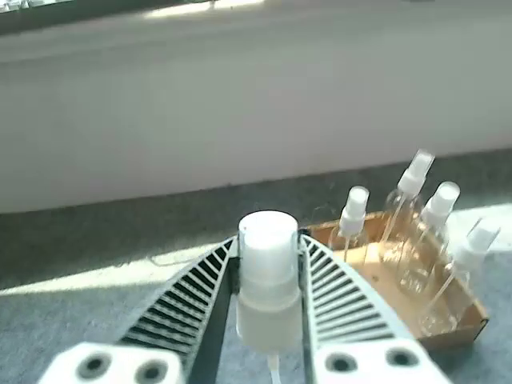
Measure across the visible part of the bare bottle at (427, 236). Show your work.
True size ≈ 4.3 cm
Endpoints: (409, 230), (447, 244)
Apparent size = √((447 − 409)² + (244 − 230)²) = 40 px
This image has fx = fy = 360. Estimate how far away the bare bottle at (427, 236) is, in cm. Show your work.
Distance from the camera = focal length × true size / apparent size = 360 × 4.3 / 40 = 38.7 cm
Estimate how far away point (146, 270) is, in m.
0.46
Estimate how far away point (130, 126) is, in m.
0.51
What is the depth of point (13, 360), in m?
0.39
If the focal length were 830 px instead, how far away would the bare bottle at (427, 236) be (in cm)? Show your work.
Distance from the camera = focal length × true size / apparent size = 830 × 4.3 / 40 = 89.2 cm
